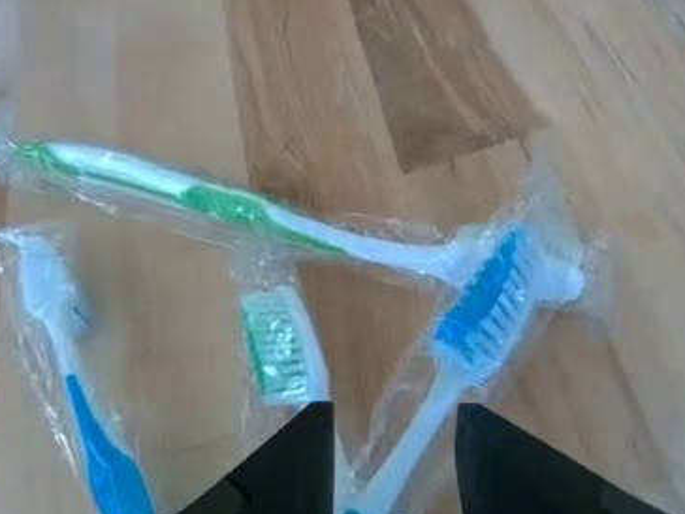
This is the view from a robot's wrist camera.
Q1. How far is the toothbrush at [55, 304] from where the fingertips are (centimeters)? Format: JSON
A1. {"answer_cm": 11.6}

